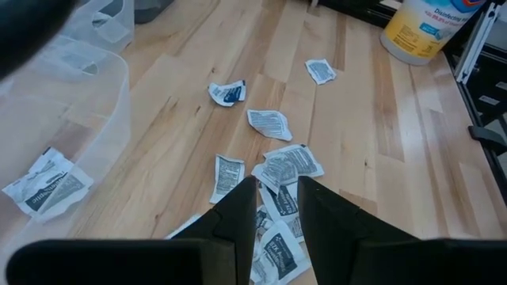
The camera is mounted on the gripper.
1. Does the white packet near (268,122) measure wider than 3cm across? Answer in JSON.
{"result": true}
